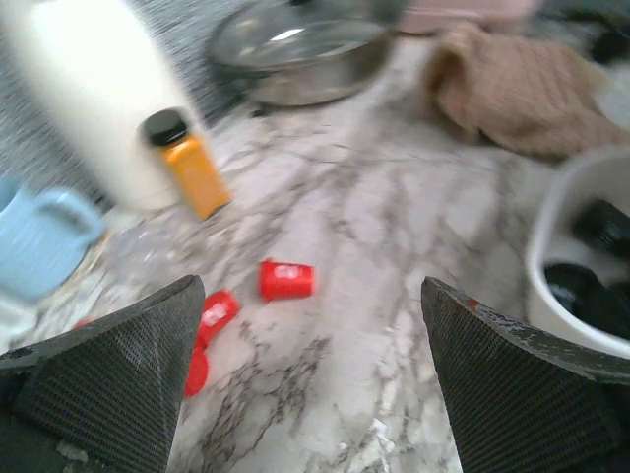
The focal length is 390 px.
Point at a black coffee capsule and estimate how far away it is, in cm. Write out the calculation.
Pixel: (572, 281)
Endpoints: (553, 264), (585, 296)
Apparent size = √((585 - 553)² + (296 - 264)²) = 45 px
Real size ≈ 2.8 cm
Depth = focal length · real size / apparent size = 390 · 2.8 / 45 = 24.3 cm
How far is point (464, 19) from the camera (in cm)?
51.8
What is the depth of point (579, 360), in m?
0.072
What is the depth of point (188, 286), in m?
0.134
